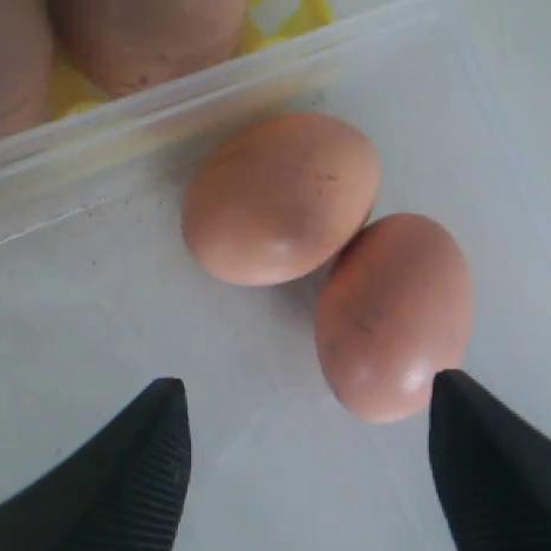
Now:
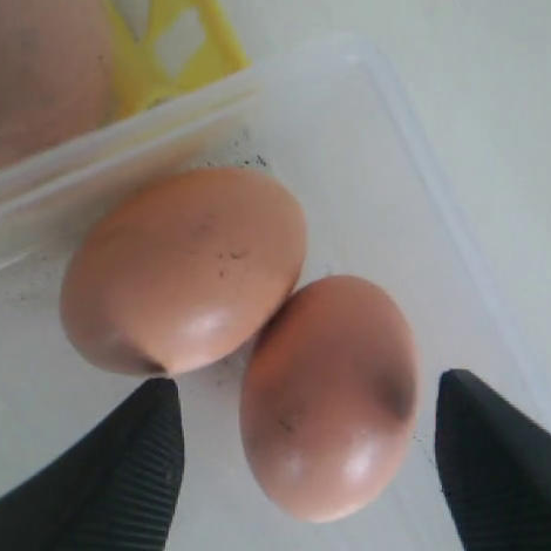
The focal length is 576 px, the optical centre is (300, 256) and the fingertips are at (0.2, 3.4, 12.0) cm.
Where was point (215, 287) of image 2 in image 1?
[314, 202]
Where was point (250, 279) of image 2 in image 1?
[341, 199]
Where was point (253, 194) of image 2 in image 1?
[341, 133]
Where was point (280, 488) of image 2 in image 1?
[350, 388]
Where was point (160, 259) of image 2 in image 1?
[271, 177]
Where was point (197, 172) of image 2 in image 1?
[290, 115]
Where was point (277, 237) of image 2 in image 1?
[361, 169]
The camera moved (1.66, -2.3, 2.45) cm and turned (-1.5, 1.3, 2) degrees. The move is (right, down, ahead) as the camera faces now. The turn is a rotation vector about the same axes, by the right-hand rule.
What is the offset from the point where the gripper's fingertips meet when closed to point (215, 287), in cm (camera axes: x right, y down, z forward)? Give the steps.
Same point in image 1: (314, 202)
Lens distortion: small
With the camera's turn undone = (314, 202) rotated by (1.5, -1.3, -2) degrees = (299, 187)
Disparity in y = 187 - 287 = -100 px
Pixels from centre = 187 - 256 = -69 px
Depth = (focal length · move down - pixels from centre · move ahead) / disparity = (576 · (-2.3) - (-69) · 2.45) / (-100) = (-1324.8 - (-169.05)) / (-100) = -1155.75 / (-100) = 11.6 cm
Right of the camera = (x - centre x) · depth / focal length = (215 - 300) · 11.6 / 576 = -1.7 cm
Down from the camera = (y - centre y) · depth / focal length = (287 - 256) · 11.6 / 576 = 0.6 cm
From the fingertips = (right, down, depth) - fingertips = (-1.7, 0.6, 11.6) - (0.2, 3.4, 12.0) = (-1.9, -2.8, -0.4) cm
Between the fingers? no
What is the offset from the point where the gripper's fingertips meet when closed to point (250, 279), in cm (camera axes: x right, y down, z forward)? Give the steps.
Same point in image 1: (341, 199)
Lens distortion: small
With the camera's turn undone = (341, 199) rotated by (1.5, -1.3, -2) degrees = (326, 183)
Disparity in y = 183 - 279 = -96 px
Pixels from centre = 183 - 256 = -73 px
Depth = (focal length · move down - pixels from centre · move ahead) / disparity = (576 · (-2.3) - (-73) · 2.45) / (-96) = (-1324.8 - (-178.85)) / (-96) = -1145.95 / (-96) = 11.9 cm
Right of the camera = (x - centre x) · depth / focal length = (250 - 300) · 11.9 / 576 = -1.0 cm
Down from the camera = (y - centre y) · depth / focal length = (279 - 256) · 11.9 / 576 = 0.5 cm
From the fingertips = (right, down, depth) - fingertips = (-1.0, 0.5, 11.9) - (0.2, 3.4, 12.0) = (-1.2, -2.9, -0.1) cm
Between the fingers? no
